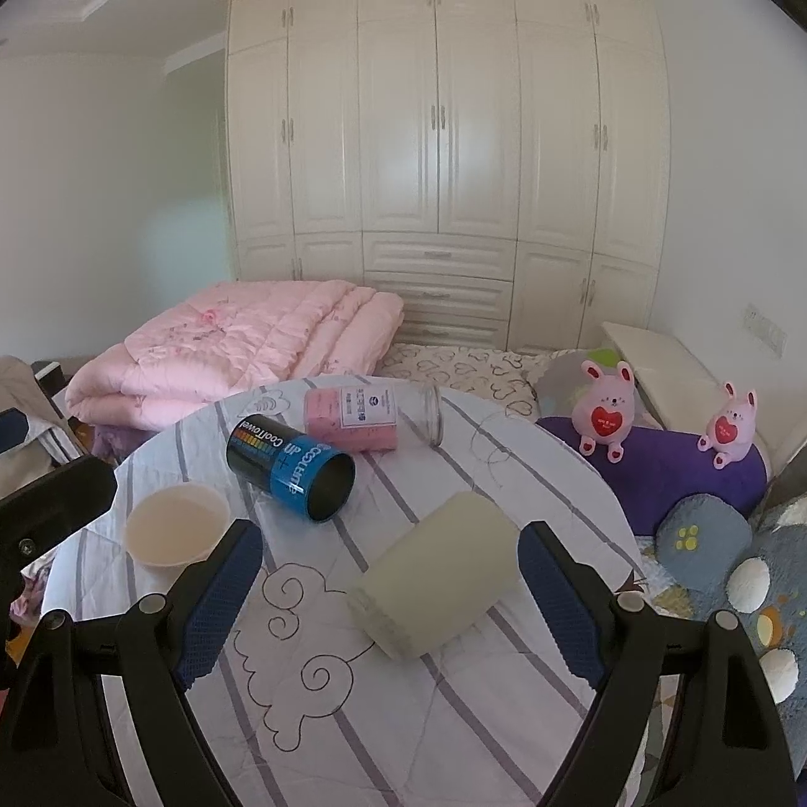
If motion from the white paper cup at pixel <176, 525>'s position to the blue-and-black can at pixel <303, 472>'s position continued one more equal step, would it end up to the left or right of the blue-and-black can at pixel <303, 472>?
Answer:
right
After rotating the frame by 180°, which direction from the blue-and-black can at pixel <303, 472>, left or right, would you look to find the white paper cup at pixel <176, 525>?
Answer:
right
